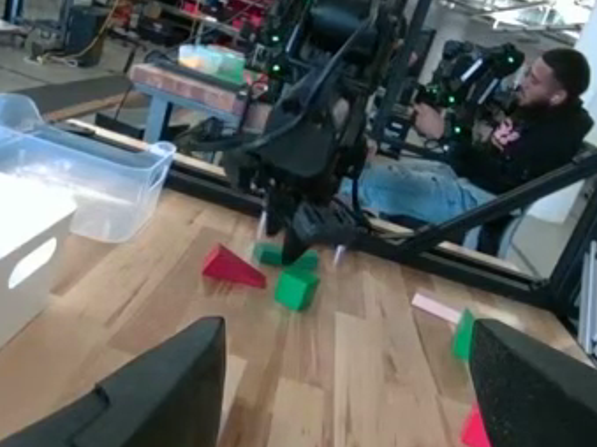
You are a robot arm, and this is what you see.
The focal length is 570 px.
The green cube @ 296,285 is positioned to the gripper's left.
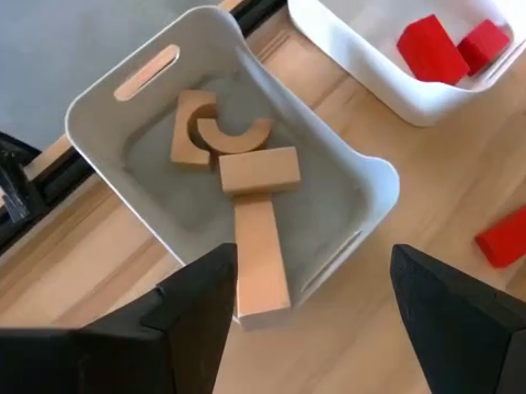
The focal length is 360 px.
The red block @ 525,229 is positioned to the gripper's right.
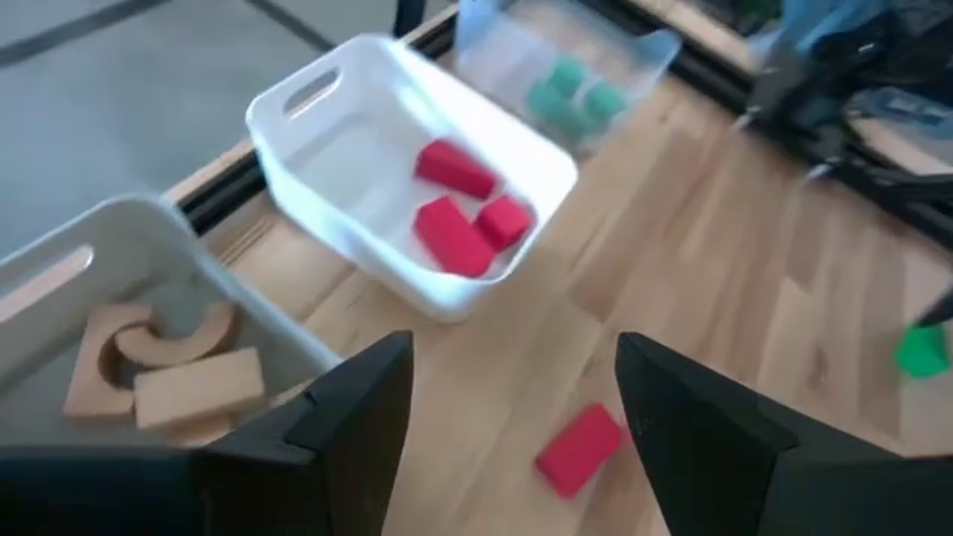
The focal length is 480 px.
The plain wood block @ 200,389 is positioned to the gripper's left.
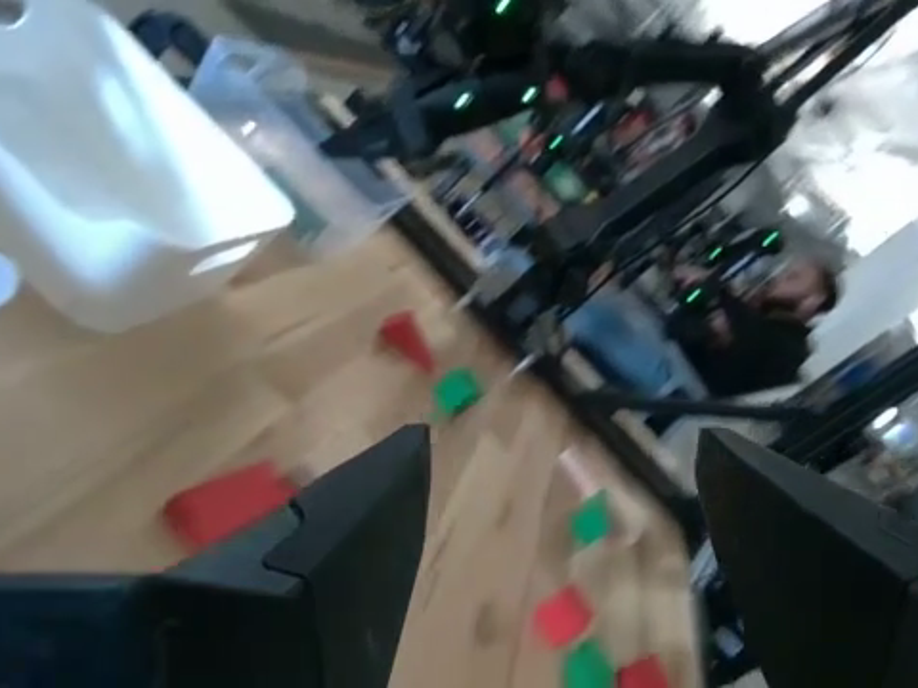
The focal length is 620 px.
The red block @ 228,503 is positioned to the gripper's left.
